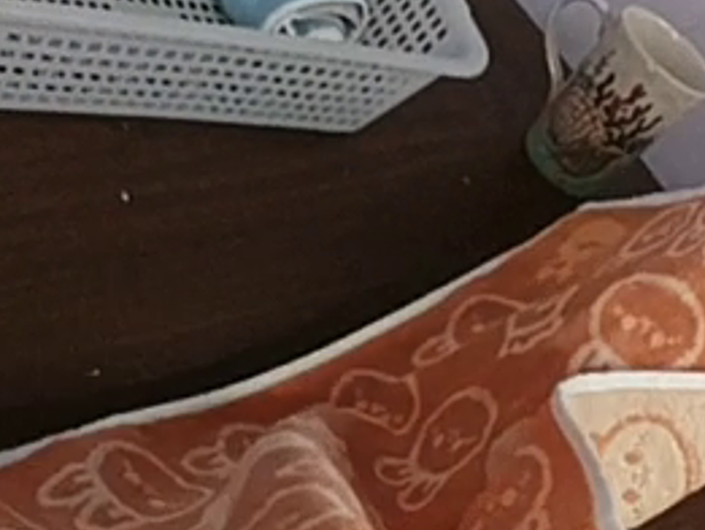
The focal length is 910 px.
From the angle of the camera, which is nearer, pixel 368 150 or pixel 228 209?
pixel 228 209

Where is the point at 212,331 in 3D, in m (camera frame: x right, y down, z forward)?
(-0.072, 0.034, 0.465)

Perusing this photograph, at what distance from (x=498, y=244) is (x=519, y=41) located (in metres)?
0.287

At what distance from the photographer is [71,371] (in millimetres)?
410

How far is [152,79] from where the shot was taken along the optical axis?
0.478m

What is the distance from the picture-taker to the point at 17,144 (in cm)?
47.3

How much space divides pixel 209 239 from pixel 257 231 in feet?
0.108

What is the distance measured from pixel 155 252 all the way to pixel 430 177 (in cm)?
23.0

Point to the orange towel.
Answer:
[395, 501]

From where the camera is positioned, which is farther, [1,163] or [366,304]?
[366,304]

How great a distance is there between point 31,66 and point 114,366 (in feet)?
0.513

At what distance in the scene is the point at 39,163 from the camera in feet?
1.550

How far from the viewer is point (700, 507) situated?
561 mm

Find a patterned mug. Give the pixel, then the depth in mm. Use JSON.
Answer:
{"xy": [619, 98], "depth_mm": 636}

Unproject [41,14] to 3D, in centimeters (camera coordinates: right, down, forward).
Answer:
(-14.2, -11.2, 38.6)

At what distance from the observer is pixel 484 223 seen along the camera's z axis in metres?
0.633

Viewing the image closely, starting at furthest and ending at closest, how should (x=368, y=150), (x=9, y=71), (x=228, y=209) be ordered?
(x=368, y=150)
(x=228, y=209)
(x=9, y=71)

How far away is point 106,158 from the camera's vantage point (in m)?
0.499

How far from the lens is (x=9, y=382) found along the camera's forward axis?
0.390 meters
